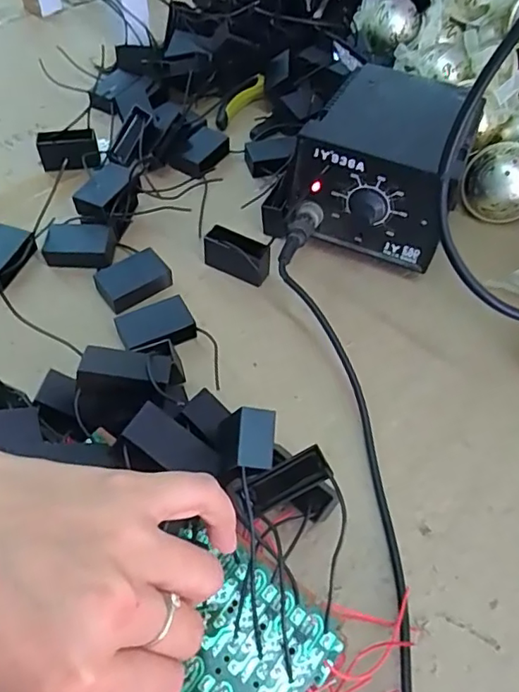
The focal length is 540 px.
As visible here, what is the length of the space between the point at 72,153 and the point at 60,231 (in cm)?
8.8

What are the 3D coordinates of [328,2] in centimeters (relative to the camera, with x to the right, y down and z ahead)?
(7.8, -39.0, 61.8)

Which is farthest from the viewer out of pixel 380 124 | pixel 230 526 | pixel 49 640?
pixel 380 124

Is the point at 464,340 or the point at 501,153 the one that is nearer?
the point at 464,340

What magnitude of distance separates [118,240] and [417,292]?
0.234 m

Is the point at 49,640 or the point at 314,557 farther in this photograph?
the point at 314,557

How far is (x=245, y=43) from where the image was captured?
524 mm

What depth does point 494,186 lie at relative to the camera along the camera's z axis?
16.98 inches

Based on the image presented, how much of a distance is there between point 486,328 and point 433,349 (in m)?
0.045

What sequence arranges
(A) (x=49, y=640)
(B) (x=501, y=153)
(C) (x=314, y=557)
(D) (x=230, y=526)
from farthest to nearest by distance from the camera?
(B) (x=501, y=153) → (C) (x=314, y=557) → (D) (x=230, y=526) → (A) (x=49, y=640)

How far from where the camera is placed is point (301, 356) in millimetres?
372

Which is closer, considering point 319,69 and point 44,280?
point 44,280

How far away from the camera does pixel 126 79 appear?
54.2cm

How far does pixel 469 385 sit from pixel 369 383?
7.0cm

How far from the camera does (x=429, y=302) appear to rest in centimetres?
40.8

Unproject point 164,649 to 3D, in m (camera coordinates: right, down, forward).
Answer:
(-0.032, 0.104, 0.187)

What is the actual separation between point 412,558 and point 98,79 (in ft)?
1.712

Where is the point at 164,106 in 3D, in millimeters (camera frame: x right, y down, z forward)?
(-89, -226, 514)

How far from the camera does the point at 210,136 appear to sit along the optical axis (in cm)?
49.4

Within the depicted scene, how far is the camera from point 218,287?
411 millimetres

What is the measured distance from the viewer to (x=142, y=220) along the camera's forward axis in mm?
443

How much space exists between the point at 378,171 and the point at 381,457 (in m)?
0.189

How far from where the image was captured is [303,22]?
1.841ft
